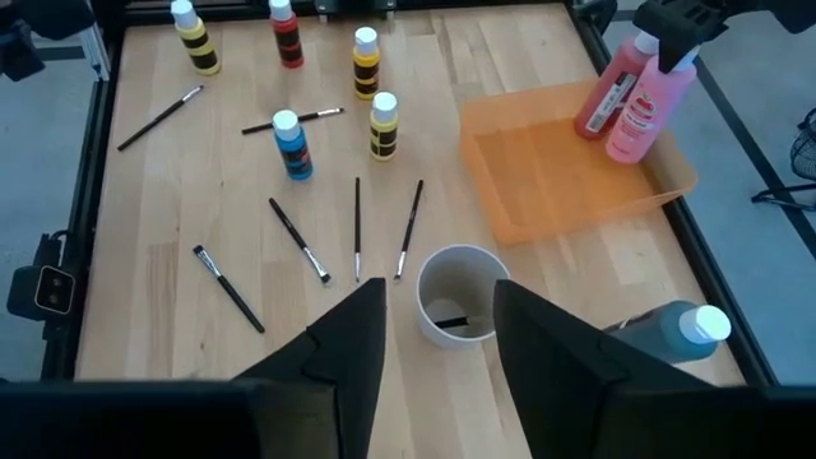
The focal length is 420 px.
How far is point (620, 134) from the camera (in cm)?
52.6
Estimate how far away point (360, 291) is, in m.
0.097
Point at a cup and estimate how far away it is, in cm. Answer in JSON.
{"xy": [463, 269], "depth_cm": 40.5}
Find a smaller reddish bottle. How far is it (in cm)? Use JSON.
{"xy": [287, 27], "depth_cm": 55.1}
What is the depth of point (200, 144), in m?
0.546
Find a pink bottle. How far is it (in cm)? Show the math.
Location: (658, 91)
Edge pixels: (633, 88), (671, 112)
Size in the image = √((671 − 633)² + (112 − 88)²) = 45 px
Real size ≈ 5.0 cm
Depth = focal length × real size / size in the image = 420 × 5.0 / 45 = 46.7 cm
